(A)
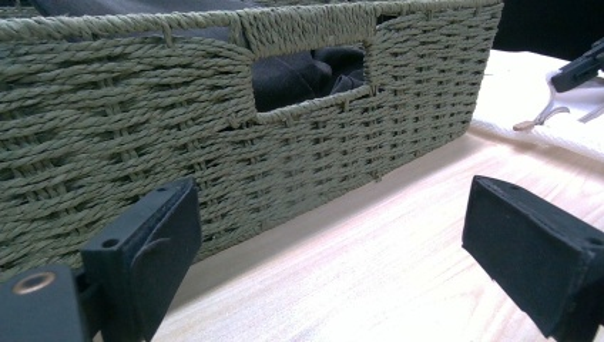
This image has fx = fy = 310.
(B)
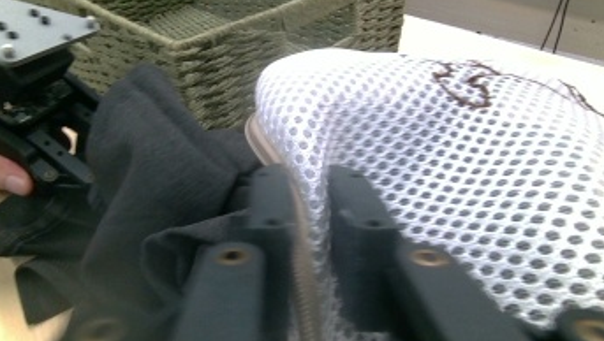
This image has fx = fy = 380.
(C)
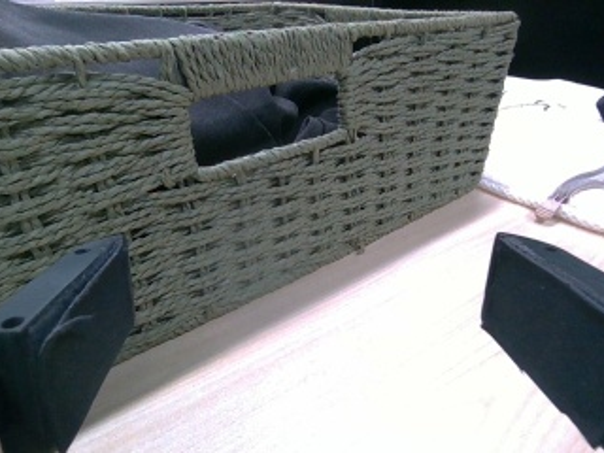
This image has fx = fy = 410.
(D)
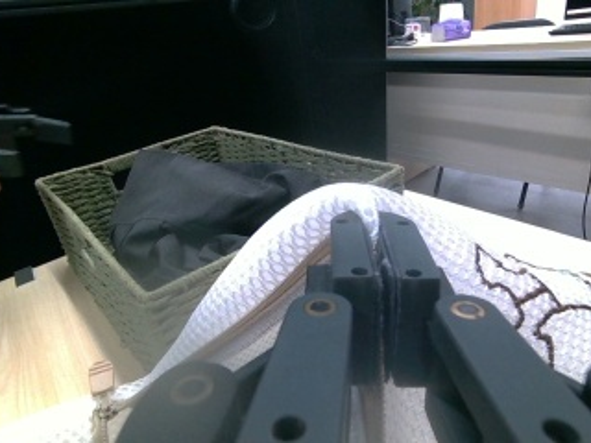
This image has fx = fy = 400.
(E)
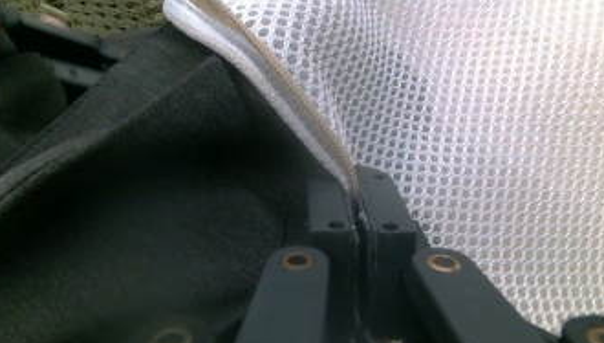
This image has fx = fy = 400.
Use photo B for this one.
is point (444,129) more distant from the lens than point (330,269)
Yes
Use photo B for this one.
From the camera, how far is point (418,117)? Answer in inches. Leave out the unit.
6.2
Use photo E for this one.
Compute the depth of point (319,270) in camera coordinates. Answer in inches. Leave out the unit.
2.6
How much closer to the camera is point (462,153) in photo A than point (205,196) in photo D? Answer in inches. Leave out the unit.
5.8
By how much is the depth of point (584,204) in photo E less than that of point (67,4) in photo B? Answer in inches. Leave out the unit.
6.5
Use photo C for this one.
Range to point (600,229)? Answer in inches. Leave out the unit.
11.1
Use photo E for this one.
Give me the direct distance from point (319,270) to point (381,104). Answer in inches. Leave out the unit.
3.3
